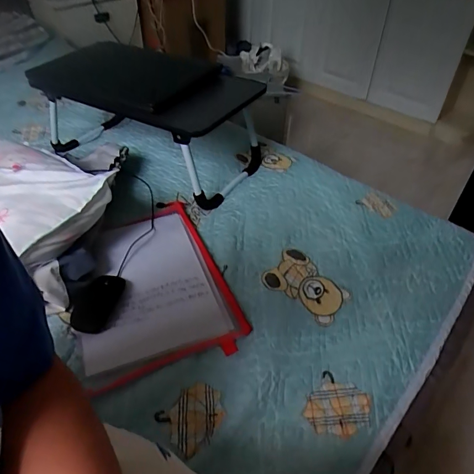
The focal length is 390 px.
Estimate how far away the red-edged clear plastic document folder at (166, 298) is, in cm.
66.7
